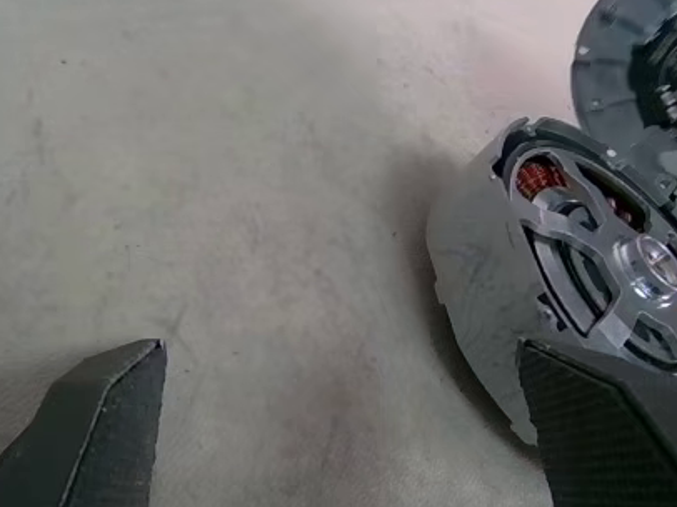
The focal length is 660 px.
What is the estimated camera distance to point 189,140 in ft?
0.44

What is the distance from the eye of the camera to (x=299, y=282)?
0.13 meters

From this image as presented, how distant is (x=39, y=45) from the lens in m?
0.13

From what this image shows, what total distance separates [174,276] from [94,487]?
0.05 metres

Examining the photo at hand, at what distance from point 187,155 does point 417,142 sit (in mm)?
77

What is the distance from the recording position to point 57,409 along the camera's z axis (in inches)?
2.81

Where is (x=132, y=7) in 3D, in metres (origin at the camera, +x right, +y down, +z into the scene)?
(-0.047, -0.056, 0.150)

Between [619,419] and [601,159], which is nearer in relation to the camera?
[619,419]

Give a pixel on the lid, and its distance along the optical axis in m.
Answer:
(647, 49), 0.175 m

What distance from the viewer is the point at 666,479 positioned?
6.6 cm

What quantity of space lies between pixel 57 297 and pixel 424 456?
7.0 centimetres

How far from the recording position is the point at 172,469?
0.09m

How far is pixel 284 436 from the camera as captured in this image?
0.10m

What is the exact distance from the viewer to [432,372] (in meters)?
0.13

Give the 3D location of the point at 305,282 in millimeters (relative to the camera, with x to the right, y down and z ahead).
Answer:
(-7, 6, 129)

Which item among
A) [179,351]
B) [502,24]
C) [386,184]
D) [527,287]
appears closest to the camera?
[179,351]

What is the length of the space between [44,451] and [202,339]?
45 millimetres

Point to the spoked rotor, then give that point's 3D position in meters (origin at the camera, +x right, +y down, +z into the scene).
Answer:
(641, 269), at (0.066, 0.004, 0.149)

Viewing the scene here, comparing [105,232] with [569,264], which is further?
[569,264]
